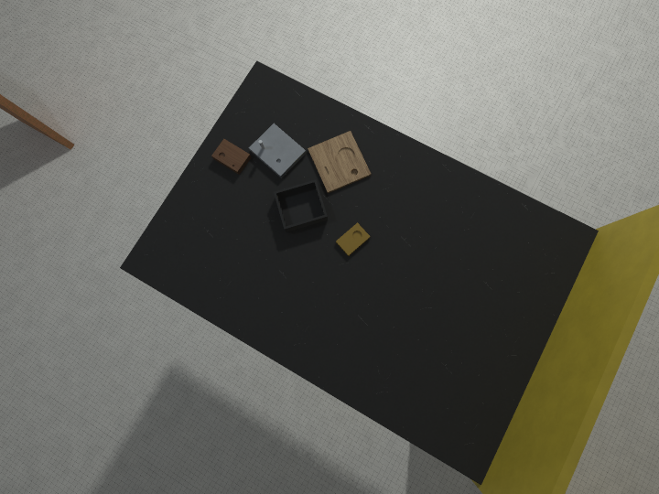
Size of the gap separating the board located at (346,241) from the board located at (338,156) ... 10.7 centimeters
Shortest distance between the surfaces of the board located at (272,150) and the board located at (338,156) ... 0.8 centimeters
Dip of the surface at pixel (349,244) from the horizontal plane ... 0°
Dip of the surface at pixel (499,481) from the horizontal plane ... 90°
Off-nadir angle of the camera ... 11°
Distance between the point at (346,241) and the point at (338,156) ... 23.6 centimeters
